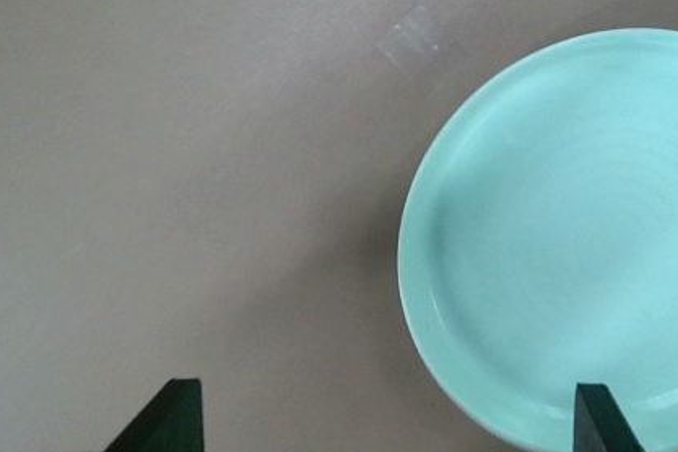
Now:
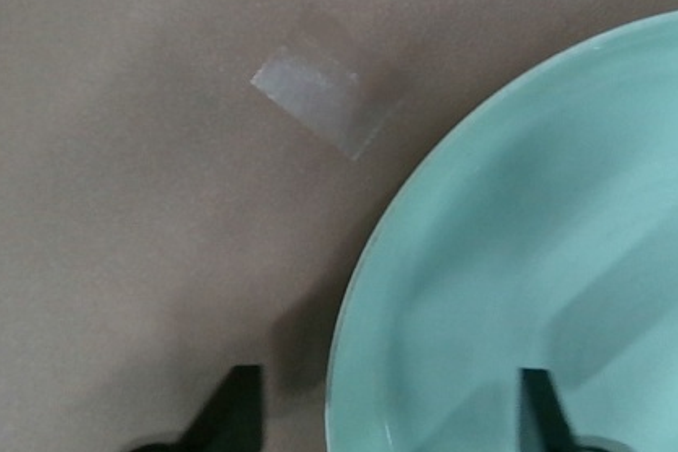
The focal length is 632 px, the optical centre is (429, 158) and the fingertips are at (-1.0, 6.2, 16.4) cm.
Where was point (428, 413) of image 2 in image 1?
[455, 260]
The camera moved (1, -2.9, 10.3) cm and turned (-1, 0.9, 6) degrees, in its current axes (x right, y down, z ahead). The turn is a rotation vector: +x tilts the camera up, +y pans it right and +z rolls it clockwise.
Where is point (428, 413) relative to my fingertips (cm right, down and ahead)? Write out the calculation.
Same point in image 1: (455, 260)
Lens distortion: small
Corrected for the turn = (455, 260) rotated by (1, -0.9, -6) degrees = (455, 246)
Parallax in y = 246 - 413 = -167 px
Pixels from centre = 246 - 158 = 88 px
Depth = (focal length * move down - pixels from centre * move ahead) / parallax = (632 * (-2.9) - 88 * 10.3) / (-167) = (-1832.8 - 906.4) / (-167) = -2739.2 / (-167) = 16.4 cm
Right of the camera = (x - centre x) * depth / focal length = (428 - 429) * 16.4 / 632 = 0.0 cm
Down from the camera = (y - centre y) * depth / focal length = (413 - 158) * 16.4 / 632 = 6.6 cm
From the fingertips = (right, down, depth) - fingertips = (0.0, 6.6, 16.4) - (-1.0, 6.2, 16.4) = (1.0, 0.4, 0.0) cm
Would closing now pinch that exact spot? yes
